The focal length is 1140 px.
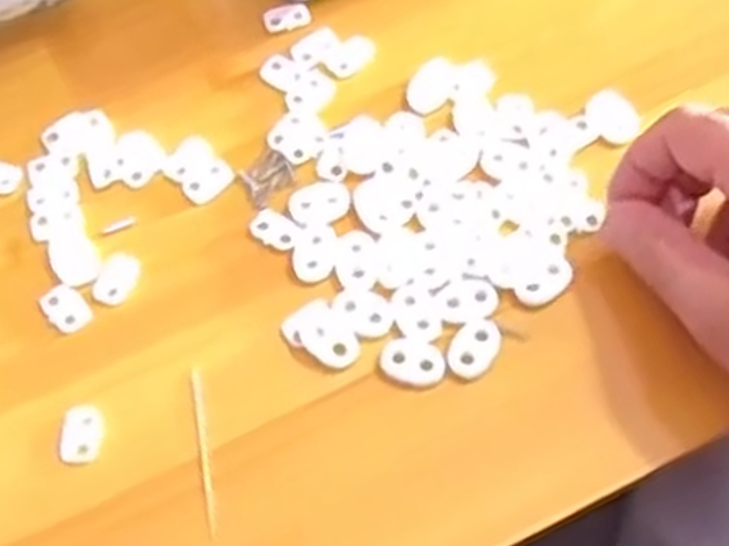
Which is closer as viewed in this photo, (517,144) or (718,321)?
(718,321)

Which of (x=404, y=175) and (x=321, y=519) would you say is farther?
(x=404, y=175)

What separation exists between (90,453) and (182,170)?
11.4 cm

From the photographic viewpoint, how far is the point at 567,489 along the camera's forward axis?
394 millimetres

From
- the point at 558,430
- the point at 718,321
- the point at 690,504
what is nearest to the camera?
the point at 718,321

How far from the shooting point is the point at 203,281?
0.426m

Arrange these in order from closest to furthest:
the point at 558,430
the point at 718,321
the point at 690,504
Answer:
the point at 718,321 < the point at 558,430 < the point at 690,504

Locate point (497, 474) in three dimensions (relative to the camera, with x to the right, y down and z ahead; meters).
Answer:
(0.046, 0.069, 0.395)

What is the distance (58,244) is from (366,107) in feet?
0.428

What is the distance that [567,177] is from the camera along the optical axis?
437 millimetres

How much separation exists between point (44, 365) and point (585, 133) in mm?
221

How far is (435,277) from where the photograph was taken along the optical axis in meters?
0.420

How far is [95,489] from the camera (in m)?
0.394

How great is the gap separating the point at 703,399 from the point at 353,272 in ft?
0.434

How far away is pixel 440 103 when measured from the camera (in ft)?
1.485

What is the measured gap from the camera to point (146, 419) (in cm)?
40.4

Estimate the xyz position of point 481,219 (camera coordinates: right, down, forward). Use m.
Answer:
(0.044, -0.020, 0.429)

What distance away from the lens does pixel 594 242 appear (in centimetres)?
42.1

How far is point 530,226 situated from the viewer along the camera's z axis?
428mm

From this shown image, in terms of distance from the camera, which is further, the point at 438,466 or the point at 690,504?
the point at 690,504

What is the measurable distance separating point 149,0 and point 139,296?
0.445 feet

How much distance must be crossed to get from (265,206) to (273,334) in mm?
52

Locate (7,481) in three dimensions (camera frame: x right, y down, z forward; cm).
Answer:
(-12.2, 7.1, 39.3)
